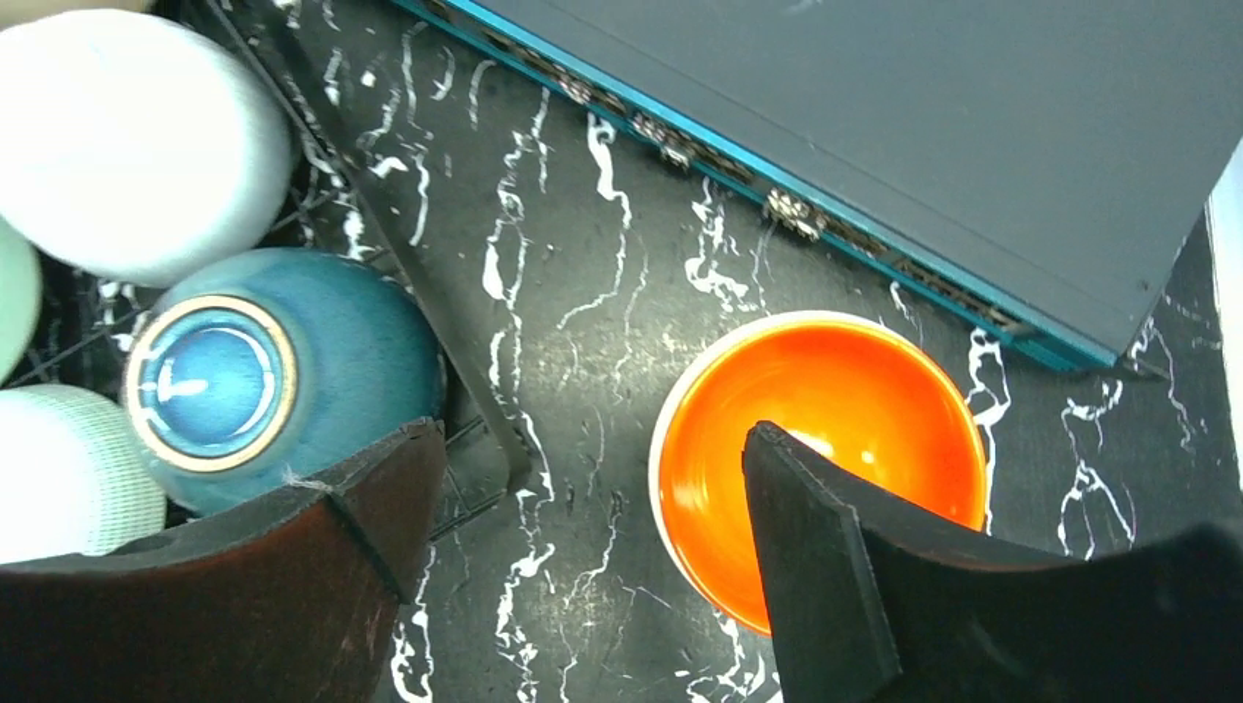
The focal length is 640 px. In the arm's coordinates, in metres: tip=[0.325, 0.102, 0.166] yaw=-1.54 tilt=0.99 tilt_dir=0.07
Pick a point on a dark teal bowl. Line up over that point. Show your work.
Dark teal bowl: pixel (286, 362)
Going straight down, the gripper lands at: (623, 433)
Offset right in the image ≈ -0.109 m
Offset up in the image ≈ 0.024 m
Image right, in the arm's axes = (cos(yaw), sin(yaw)) = (cos(-1.54), sin(-1.54)) = (0.031, -1.000)
Image up, in the arm's axes = (-sin(yaw), cos(yaw)) = (1.000, 0.031)
Move = offset right * image right + offset up * image up = -0.109 * (0.031, -1.000) + 0.024 * (1.000, 0.031) = (0.021, 0.110) m
New position = tip + move = (0.325, 0.102) + (0.021, 0.110) = (0.346, 0.212) m
Length of the move = sqrt(0.021^2 + 0.110^2) = 0.112 m
Lined up already (within 0.02 m)? 0.112 >= 0.02, so no
